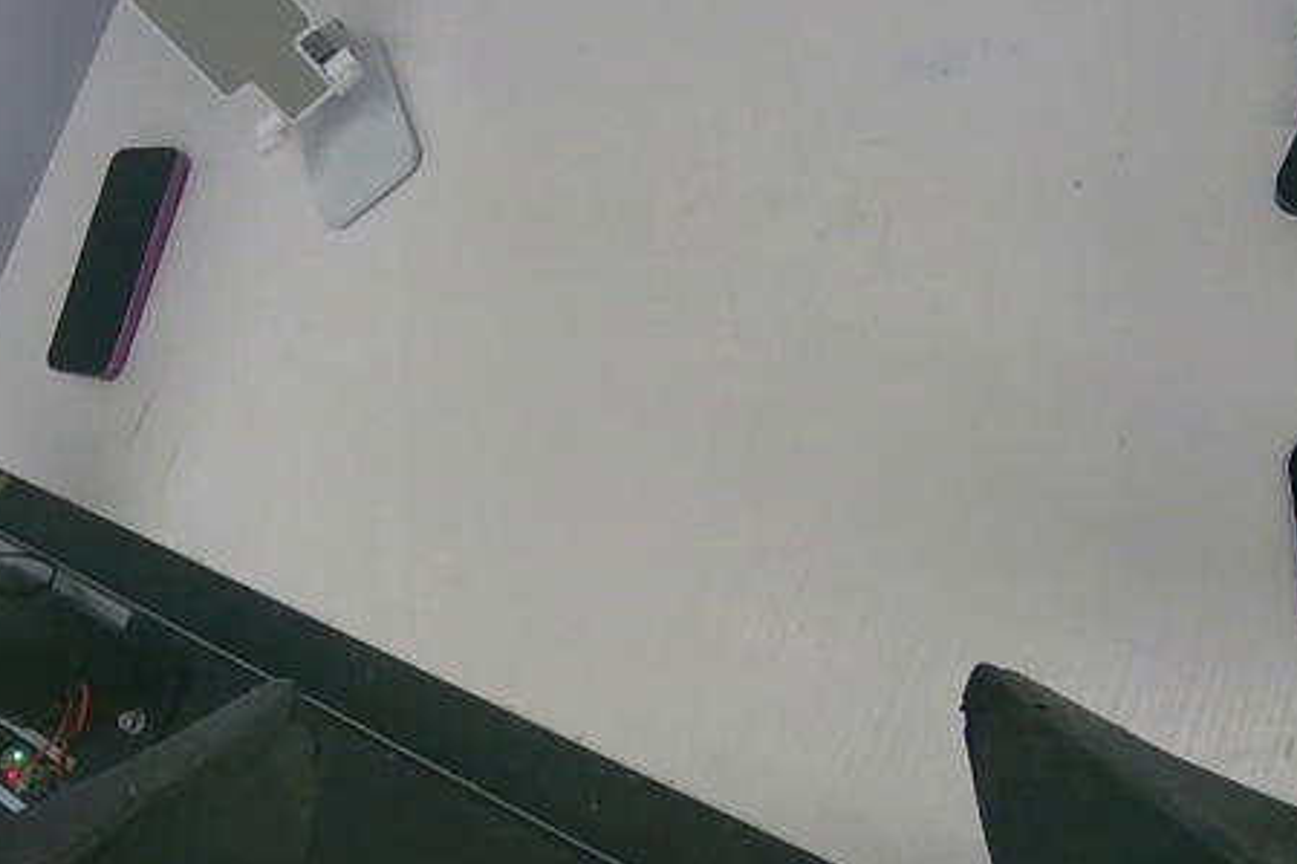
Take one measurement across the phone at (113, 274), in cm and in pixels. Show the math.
True size ≈ 14.6 cm
Edge pixels: (80, 375), (156, 147)
Size in the image = √((156 - 80)² + (375 - 147)²) = 240 px
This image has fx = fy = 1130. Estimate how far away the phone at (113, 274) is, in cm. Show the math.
Depth = focal length · true size / size in the image = 1130 · 14.6 / 240 = 68.7 cm
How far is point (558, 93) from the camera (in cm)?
54.2
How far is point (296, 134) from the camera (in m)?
0.634
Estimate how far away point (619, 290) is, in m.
0.497
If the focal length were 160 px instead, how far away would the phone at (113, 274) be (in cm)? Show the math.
Depth = focal length · true size / size in the image = 160 · 14.6 / 240 = 9.7 cm
